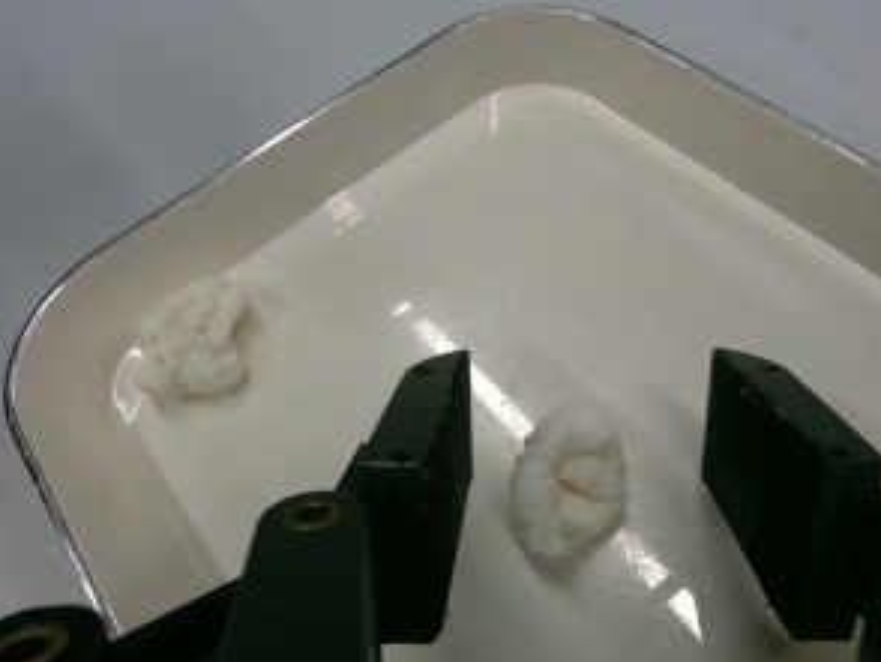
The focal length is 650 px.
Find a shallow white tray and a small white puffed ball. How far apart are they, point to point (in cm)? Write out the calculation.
Shallow white tray: at (552, 208), depth ≈ 14.9 cm
Small white puffed ball: at (193, 366), depth ≈ 12.6 cm
Difference in the image plane ≈ 7.9 cm
Depth difference = 14.9 - 12.6 = 2.3 cm
Total distance = √(difference in the image plane² + depth difference²) = √(7.9² + 2.3²) = 8.2 cm
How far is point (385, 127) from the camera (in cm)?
15.8
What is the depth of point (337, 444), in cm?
12.4
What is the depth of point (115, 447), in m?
0.128
